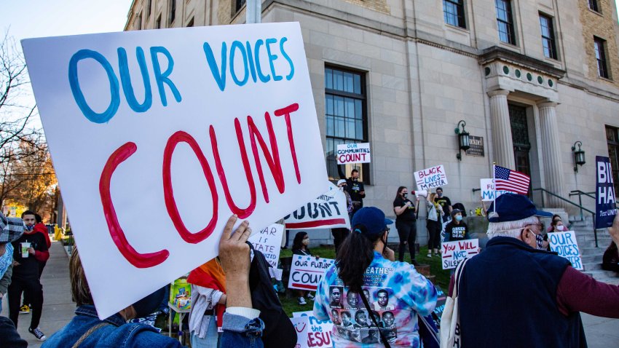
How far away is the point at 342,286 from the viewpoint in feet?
8.46

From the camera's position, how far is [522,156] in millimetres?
16516

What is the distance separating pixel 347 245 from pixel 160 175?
4.88 feet

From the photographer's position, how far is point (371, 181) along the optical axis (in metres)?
12.4

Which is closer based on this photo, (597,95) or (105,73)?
(105,73)

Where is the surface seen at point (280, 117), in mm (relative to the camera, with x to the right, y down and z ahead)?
(-132, -259, 1851)

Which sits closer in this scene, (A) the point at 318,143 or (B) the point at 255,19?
(A) the point at 318,143

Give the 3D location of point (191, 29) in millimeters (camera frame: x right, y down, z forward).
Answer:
(-477, -583, 1628)

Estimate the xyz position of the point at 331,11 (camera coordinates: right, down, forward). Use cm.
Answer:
(68, -501, 1242)

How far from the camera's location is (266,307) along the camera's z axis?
1468 mm

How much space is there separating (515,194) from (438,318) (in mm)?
1189

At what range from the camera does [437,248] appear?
11.2m

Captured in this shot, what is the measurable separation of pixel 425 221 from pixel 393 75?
4.92 m

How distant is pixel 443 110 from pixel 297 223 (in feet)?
30.2

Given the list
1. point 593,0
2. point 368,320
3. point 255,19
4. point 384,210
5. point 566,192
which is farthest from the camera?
point 593,0

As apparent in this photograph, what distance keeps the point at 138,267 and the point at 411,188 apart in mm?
12239

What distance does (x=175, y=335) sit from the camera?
5.97 m

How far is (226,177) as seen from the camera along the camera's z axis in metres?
1.60

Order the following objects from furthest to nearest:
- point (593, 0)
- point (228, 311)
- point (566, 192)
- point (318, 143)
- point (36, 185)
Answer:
point (36, 185) > point (593, 0) > point (566, 192) > point (318, 143) > point (228, 311)

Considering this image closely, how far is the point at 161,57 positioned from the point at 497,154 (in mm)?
15252

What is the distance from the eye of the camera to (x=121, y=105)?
1406 mm

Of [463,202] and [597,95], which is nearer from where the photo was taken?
[463,202]

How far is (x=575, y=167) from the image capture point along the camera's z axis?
56.2 ft
